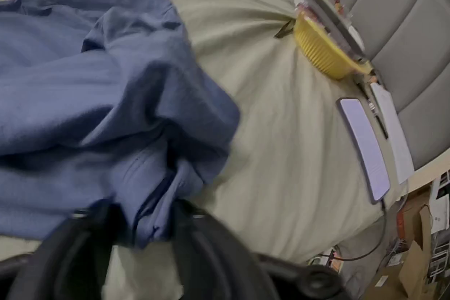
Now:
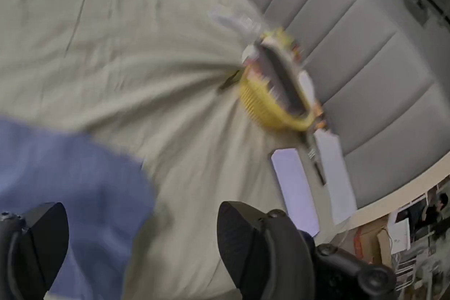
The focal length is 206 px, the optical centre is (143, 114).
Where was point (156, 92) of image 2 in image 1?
[218, 34]
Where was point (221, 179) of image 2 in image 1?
[301, 122]
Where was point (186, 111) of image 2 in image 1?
[252, 53]
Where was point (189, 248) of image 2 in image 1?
[285, 200]
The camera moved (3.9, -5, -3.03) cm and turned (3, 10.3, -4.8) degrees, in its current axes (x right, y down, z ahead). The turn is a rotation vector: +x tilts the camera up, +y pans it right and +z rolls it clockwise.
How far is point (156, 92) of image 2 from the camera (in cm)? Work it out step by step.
In image 1: (218, 34)
Lens distortion: too large to triangulate
Depth by eye: about 28.5 cm
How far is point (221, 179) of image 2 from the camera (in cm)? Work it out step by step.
In image 1: (301, 122)
Lens distortion: too large to triangulate
Depth by eye: about 24.2 cm
